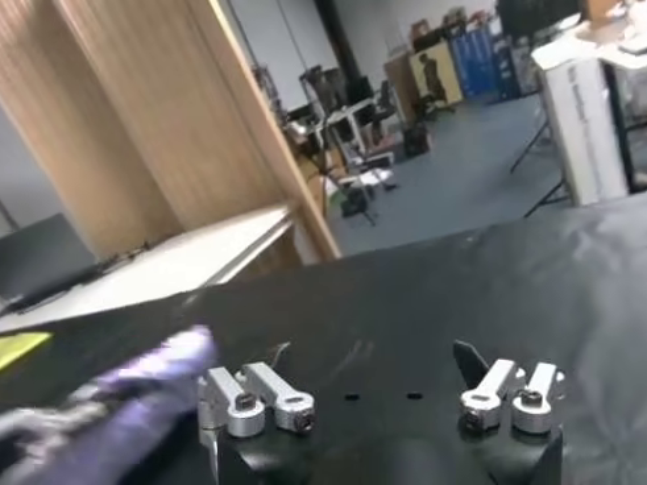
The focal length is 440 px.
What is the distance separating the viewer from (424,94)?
615.9cm

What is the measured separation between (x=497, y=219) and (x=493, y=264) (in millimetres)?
2244

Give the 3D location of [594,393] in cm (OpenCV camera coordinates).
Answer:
(18.0, 10.0, 27.3)

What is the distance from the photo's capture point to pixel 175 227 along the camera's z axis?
2093 millimetres

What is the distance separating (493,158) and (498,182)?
688mm

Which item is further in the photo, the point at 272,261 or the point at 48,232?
the point at 48,232

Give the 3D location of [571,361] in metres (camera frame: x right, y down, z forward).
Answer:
(0.183, 0.088, 0.305)

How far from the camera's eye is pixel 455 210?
2.976 meters

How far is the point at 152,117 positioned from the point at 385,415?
5.586 ft

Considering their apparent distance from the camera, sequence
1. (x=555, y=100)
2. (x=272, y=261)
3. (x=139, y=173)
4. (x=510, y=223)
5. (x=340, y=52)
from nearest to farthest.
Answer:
(x=510, y=223) < (x=555, y=100) < (x=272, y=261) < (x=139, y=173) < (x=340, y=52)

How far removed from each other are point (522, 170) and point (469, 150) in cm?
123.4

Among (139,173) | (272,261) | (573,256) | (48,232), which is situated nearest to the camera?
(573,256)

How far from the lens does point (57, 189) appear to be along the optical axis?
2174 mm

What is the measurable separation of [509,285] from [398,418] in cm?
18.5

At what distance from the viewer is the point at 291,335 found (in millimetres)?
535

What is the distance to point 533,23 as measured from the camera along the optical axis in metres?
1.807

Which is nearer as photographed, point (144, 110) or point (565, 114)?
point (565, 114)

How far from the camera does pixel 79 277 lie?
5.507ft

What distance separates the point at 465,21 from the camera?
5875mm

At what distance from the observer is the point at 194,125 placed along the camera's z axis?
1.710m

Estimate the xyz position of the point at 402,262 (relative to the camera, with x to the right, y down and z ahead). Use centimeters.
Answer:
(10.8, 2.8, 58.4)

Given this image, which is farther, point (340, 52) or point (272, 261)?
point (340, 52)

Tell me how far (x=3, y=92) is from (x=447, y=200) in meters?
2.659
